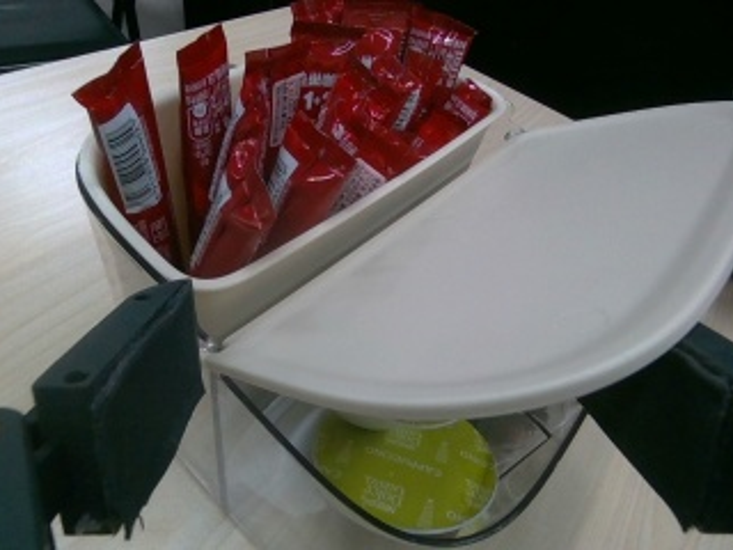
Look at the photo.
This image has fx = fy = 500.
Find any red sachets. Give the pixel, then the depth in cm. (310, 147), 13.6 centimeters
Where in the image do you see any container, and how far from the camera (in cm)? (402, 491), 13.3 centimeters
